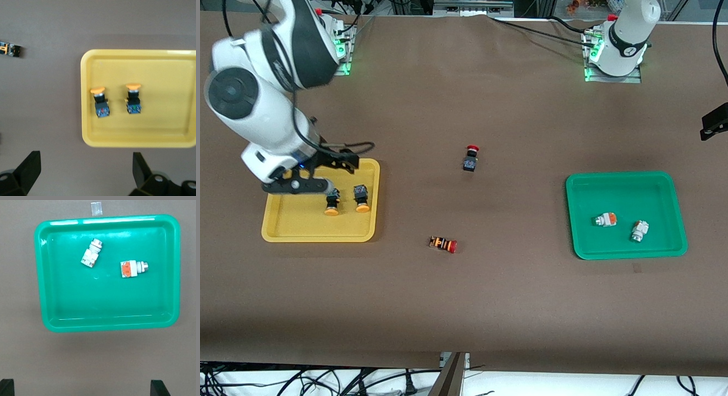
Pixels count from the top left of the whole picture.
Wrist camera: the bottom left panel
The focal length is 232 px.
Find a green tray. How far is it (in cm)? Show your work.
Pixel: (108, 303)
Endpoints: (37, 276), (179, 269)
Span in pixels = √((179 - 37)² + (276 - 269)²) = 142 px
Actual span ≈ 32.8 cm
Distance = focal length × actual span / span in pixels = 232 × 32.8 / 142 = 53.6 cm
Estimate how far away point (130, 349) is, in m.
0.605
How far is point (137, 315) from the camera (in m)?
0.581
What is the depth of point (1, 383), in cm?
14.4
